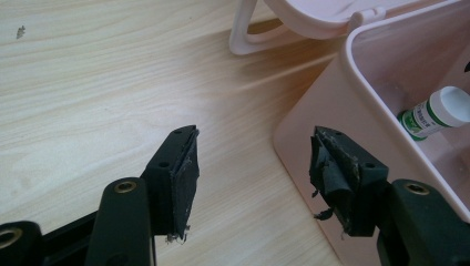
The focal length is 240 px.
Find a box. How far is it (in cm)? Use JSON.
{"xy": [355, 78], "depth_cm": 12.0}
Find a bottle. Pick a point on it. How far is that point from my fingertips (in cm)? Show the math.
Where the fingertips would meet: pixel (255, 148), depth ≈ 11.4 cm
Bottle: pixel (438, 113), depth ≈ 23.4 cm
Forward = object depth - fingertip depth = 23.4 - 11.4 = 12.0 cm
Right of the fingertips ≈ 19.0 cm
Down from the fingertips ≈ -2.7 cm
Total distance = sqrt(forward^2 + right^2 + down^2) = sqrt(12.0^2 + 19.0^2 + (-2.7)^2) = 22.6 cm
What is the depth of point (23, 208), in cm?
17.4
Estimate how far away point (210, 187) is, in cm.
20.7
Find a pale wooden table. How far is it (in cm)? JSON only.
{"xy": [100, 83], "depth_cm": 22.3}
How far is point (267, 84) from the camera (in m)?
0.26
